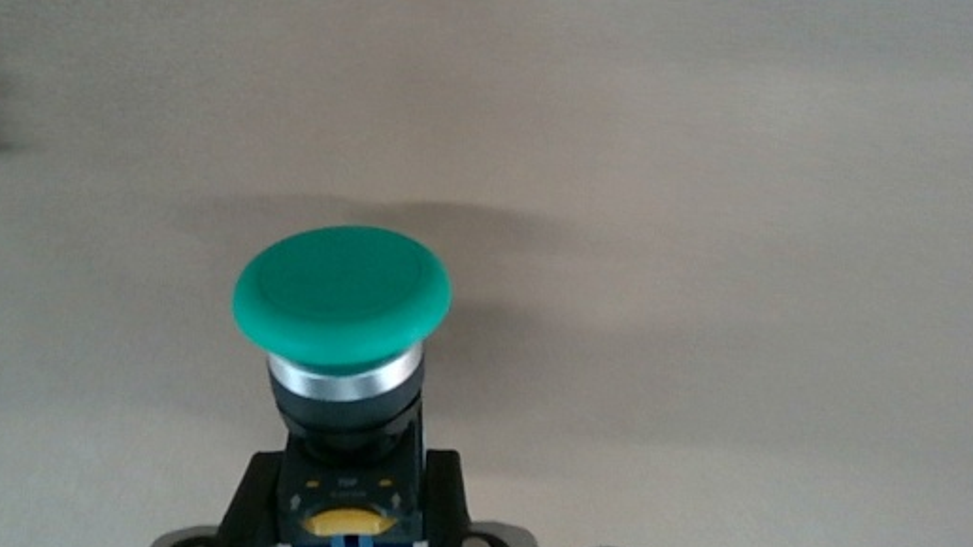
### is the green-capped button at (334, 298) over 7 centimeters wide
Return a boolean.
False

